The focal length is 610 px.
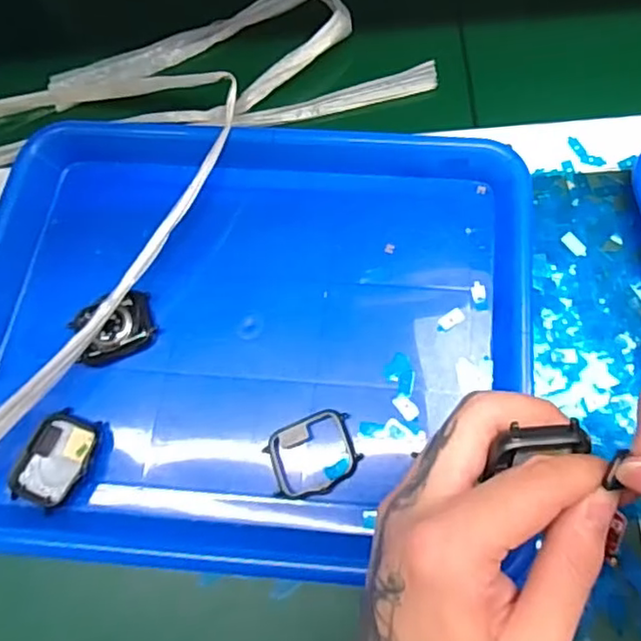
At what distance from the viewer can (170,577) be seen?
1.220 feet

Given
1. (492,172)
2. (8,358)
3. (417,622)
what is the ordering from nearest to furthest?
(417,622), (492,172), (8,358)

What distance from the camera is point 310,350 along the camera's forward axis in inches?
14.87

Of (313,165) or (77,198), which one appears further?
(77,198)

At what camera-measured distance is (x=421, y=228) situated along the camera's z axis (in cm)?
38.4

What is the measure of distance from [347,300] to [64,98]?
0.27 m

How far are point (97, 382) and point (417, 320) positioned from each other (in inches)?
7.52

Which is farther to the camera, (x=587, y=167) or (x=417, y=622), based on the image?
(x=587, y=167)

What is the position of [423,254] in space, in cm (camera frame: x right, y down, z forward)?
(6.7, -4.4, 38.3)

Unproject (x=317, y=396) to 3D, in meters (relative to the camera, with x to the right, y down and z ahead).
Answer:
(0.001, 0.039, 0.370)

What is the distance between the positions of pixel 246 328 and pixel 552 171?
0.22 m

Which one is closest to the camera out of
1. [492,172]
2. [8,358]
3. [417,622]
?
[417,622]

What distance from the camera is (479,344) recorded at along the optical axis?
0.36m

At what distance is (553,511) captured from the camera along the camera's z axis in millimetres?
209

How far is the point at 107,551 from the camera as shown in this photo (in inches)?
13.77

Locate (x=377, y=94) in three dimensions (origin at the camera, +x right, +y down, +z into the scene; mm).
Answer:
(42, -165, 418)

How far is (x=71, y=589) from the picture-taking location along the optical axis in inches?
15.00

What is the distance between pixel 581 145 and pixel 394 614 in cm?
30.9

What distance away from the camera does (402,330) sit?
1.218ft

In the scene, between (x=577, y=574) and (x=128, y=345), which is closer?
(x=577, y=574)

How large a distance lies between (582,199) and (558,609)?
0.26m

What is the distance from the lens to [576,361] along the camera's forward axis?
35.1 centimetres

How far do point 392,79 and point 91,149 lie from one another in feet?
0.70
